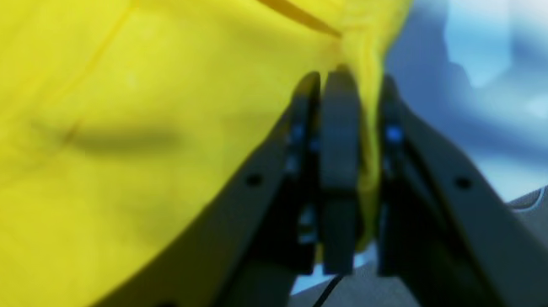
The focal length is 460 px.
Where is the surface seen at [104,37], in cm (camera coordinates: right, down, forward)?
(-5.0, -3.6, 15.2)

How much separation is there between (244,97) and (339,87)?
0.050 metres

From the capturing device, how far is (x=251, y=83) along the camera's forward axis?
144 mm

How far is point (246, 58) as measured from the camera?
0.465ft

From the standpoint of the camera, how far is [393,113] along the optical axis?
3.73 inches

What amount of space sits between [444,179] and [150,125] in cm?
10.7

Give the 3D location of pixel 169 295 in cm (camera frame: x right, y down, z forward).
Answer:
(-1.3, 1.9, 6.4)

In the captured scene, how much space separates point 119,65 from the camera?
15.3 cm

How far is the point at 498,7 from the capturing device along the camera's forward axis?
12.4 cm

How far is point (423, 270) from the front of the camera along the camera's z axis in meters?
0.082

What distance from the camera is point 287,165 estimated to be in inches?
3.46

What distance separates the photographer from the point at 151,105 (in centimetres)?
15.6

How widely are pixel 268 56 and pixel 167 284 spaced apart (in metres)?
0.088

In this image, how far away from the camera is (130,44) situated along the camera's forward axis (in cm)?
15.0

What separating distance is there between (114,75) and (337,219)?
0.096 m

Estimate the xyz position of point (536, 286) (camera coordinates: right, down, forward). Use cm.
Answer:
(3.5, 1.8, 5.6)

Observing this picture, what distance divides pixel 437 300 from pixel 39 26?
0.142 meters
